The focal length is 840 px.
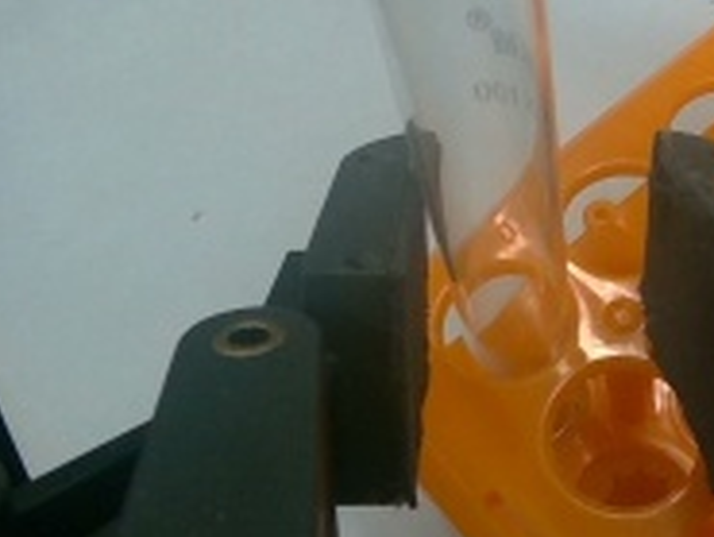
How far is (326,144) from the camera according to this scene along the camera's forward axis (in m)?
0.209

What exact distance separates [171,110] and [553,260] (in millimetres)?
164

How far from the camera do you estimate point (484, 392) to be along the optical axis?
0.353ft

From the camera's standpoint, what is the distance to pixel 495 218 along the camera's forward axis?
8.5cm

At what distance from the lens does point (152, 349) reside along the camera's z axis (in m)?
0.191

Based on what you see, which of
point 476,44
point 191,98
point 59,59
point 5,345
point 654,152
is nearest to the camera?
point 476,44

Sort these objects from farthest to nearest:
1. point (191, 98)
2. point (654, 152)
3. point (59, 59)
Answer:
point (59, 59), point (191, 98), point (654, 152)

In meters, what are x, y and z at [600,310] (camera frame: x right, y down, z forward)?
(0.032, 0.006, 0.106)

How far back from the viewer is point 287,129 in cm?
21.6

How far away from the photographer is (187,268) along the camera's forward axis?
0.659 feet

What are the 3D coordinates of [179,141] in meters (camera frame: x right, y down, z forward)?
(-0.045, -0.033, 0.226)

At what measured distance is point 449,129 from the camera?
78 mm

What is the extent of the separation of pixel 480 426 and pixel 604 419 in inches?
0.64

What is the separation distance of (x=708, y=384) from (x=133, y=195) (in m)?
0.170

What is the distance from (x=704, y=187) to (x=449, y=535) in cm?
8.9

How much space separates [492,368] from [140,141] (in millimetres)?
151

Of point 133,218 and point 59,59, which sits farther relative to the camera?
point 59,59

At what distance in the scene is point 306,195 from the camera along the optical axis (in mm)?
202

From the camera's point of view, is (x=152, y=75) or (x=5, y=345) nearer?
(x=5, y=345)

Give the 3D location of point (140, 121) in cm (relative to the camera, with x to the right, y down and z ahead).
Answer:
(-5.7, -4.0, 23.4)

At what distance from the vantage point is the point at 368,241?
0.080 metres

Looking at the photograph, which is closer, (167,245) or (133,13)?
(167,245)

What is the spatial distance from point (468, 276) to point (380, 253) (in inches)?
0.66
